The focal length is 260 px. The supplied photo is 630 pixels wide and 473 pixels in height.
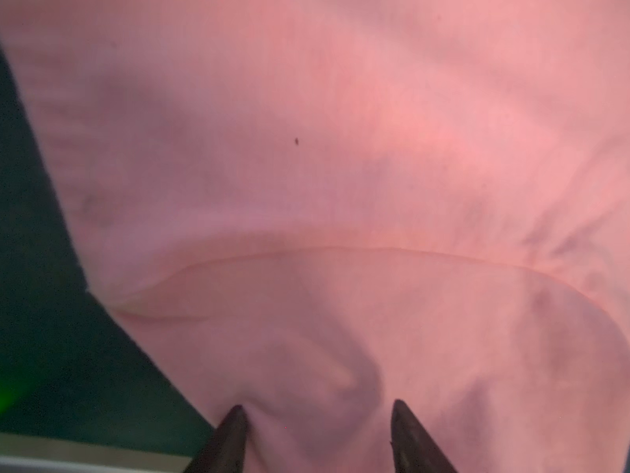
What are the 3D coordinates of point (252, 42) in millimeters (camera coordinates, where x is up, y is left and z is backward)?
(50, 17, -74)

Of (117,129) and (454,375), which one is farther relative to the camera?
(454,375)

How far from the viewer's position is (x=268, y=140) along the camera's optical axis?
8.0 centimetres

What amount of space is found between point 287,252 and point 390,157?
4.4 centimetres

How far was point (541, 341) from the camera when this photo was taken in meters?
0.107

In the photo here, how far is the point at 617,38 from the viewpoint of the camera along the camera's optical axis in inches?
3.39

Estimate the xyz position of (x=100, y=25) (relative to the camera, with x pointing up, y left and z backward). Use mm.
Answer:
(49, 54, -68)

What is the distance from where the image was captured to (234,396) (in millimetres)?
88

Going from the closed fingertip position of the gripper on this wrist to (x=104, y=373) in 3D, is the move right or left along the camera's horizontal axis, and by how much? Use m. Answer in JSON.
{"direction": "left", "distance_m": 0.066}

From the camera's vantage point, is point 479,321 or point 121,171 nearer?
point 121,171

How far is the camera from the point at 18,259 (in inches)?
2.92

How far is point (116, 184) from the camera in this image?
0.077 m

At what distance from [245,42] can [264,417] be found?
10.8 centimetres

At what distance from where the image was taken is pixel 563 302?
0.349 feet

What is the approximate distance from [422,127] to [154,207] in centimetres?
8.6

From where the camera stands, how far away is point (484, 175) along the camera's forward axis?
0.300 ft

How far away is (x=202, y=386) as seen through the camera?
86 millimetres

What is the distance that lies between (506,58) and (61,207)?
139mm

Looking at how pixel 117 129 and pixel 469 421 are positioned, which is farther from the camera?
pixel 469 421

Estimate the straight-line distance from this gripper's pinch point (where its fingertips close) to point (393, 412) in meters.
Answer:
0.028

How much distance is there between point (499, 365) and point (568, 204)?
0.065 metres

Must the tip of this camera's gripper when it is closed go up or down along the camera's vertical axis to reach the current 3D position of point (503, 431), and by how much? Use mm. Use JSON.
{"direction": "down", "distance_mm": 24}

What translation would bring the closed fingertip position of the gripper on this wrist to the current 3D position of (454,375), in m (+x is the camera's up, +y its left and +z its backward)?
(0.002, -0.053, -0.008)

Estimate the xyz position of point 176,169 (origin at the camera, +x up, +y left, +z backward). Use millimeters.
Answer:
(18, 40, -79)

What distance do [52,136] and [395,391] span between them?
0.130 m
